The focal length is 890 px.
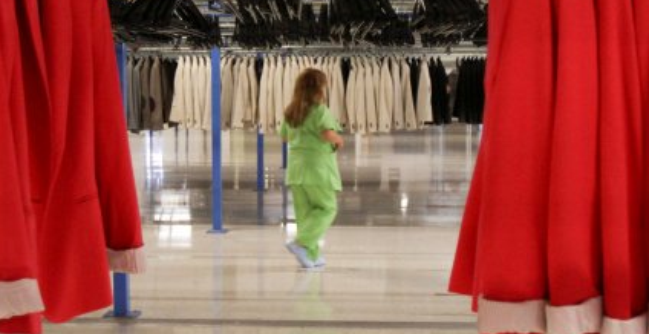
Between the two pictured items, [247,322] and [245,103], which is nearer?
[247,322]

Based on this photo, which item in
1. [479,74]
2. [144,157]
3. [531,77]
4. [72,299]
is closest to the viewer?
[531,77]

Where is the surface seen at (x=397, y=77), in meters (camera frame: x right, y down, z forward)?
(0.76, -0.94, 9.29)

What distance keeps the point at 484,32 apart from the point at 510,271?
4889mm

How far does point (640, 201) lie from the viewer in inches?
74.0

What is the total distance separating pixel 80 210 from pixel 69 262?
0.44 ft

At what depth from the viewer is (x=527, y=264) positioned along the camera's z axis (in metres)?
1.84

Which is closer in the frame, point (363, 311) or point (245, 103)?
point (363, 311)

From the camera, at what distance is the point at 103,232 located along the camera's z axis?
7.61 ft

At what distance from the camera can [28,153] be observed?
2069mm

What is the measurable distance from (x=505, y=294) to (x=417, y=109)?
771cm

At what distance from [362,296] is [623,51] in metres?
4.55

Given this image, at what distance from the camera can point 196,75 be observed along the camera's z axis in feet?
31.6

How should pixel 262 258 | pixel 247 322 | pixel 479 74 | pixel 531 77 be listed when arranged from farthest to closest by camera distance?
pixel 479 74 → pixel 262 258 → pixel 247 322 → pixel 531 77

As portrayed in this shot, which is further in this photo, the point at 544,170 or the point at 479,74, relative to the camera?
the point at 479,74

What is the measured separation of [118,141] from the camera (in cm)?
241

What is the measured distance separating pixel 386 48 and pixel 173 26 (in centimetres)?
439

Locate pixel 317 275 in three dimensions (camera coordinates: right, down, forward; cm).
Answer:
(-5, 84, 694)

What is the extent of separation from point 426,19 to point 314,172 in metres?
2.02

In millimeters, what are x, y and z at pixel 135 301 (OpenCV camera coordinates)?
(-1277, 904, 5979)

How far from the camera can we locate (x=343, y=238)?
8592 mm

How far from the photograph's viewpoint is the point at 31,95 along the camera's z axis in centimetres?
208

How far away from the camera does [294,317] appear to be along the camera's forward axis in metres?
5.61
